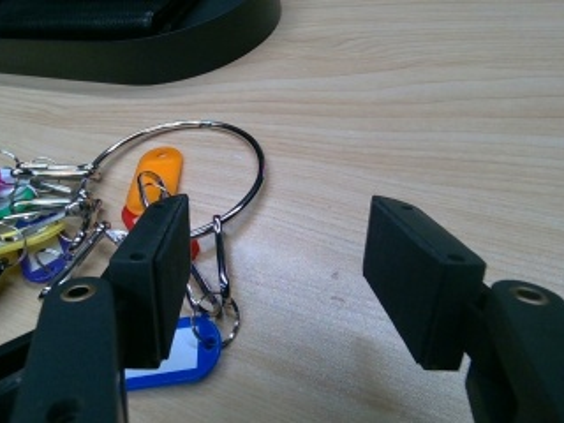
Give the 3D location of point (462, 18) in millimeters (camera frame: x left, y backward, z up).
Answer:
(-107, -238, 115)

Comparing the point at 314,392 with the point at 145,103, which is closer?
the point at 314,392

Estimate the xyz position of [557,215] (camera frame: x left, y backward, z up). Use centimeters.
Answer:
(-9.8, -14.6, -0.2)

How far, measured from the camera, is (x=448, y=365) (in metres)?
0.079

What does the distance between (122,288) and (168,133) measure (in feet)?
0.494

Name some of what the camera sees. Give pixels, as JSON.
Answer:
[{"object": "large metal ring", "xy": [226, 155]}]

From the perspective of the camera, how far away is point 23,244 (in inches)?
5.73

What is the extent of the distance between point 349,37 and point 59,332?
0.776 feet

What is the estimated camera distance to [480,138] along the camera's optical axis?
0.174 metres

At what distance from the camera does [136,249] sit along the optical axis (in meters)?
0.072

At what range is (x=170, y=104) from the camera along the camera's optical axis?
0.220m

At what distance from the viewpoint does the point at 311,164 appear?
176mm

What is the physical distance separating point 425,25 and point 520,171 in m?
0.125

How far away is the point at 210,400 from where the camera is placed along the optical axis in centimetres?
11.7

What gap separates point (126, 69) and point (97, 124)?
0.135 ft

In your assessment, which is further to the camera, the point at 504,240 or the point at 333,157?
the point at 333,157

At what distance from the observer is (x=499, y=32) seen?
8.82 inches

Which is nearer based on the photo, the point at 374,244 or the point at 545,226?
the point at 374,244
